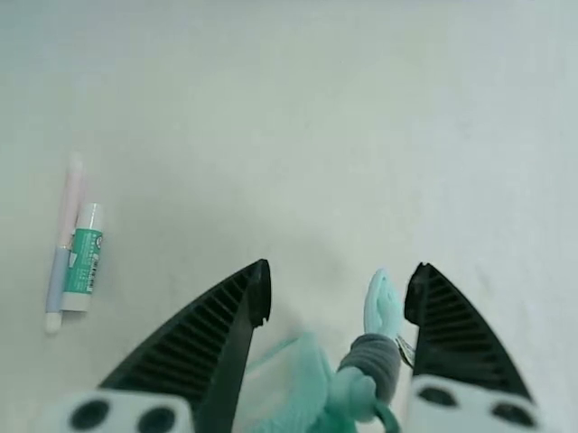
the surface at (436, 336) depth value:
9.2 centimeters
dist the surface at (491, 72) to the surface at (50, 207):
35.7 centimeters
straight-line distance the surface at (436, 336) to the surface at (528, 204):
24.3 centimeters
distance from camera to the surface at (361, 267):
28.9 centimeters
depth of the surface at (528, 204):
29.2 centimeters
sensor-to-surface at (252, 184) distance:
31.0 centimeters
